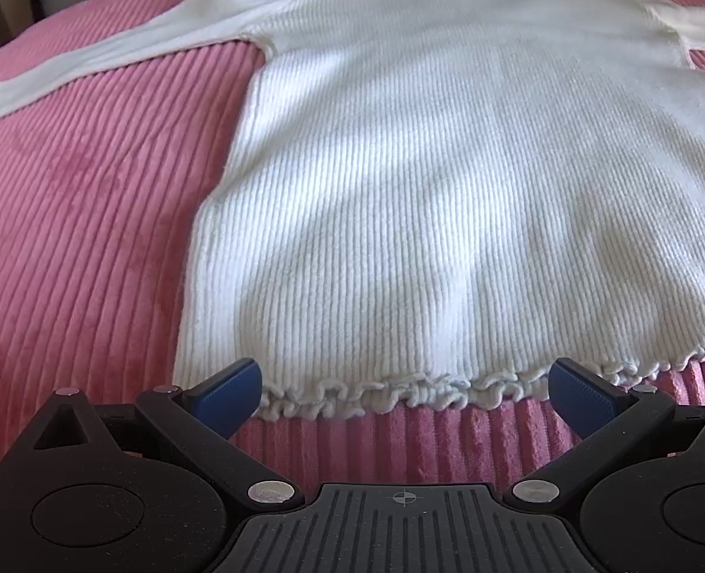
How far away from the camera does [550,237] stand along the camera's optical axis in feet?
0.730

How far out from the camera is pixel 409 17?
341 mm

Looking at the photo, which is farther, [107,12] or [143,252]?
[107,12]

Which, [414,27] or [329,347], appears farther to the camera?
[414,27]

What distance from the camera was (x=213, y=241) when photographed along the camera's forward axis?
0.704ft

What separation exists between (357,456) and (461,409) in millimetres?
50

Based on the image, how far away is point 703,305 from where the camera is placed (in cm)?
18.4

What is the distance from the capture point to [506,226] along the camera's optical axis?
0.228 metres

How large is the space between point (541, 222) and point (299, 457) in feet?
0.563

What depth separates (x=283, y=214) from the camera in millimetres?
231

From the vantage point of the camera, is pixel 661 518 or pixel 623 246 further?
pixel 623 246

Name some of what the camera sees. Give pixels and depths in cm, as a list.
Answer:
- pink ribbed bedspread (53,229): 26.7 cm
- white ribbed long-sleeved sweater (492,169): 24.9 cm

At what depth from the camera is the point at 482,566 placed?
0.158 feet

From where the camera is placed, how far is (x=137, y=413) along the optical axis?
0.300 feet

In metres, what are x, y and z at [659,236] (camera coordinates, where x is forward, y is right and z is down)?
(0.211, 0.172, -0.026)

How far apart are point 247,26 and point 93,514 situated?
41.4 cm

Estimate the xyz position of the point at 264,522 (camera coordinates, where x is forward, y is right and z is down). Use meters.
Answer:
(0.058, -0.013, 0.034)

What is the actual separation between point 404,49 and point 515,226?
0.586 ft
